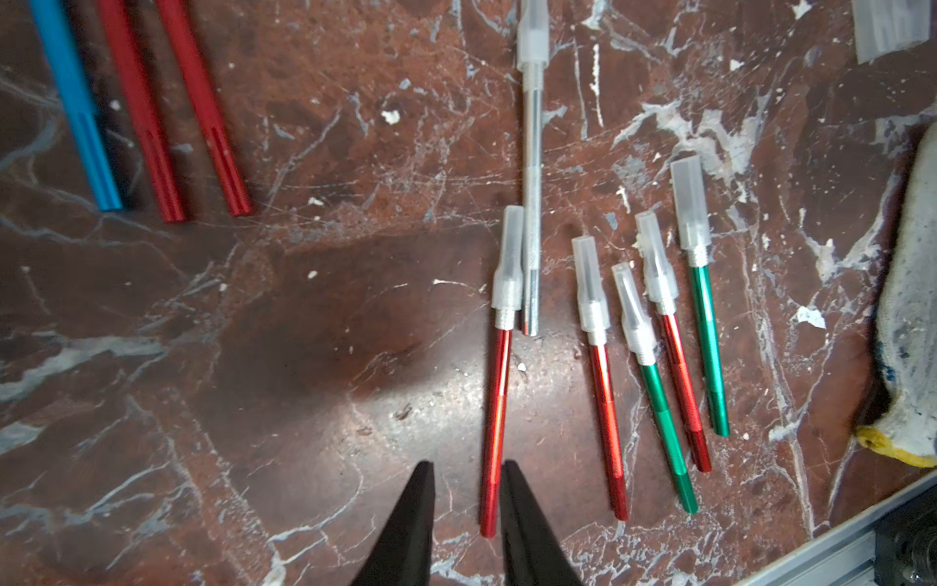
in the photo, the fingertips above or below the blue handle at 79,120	below
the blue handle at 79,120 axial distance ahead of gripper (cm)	4.9
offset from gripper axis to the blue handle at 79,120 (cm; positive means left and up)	(+11.8, +8.6)
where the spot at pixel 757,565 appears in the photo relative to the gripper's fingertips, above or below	below
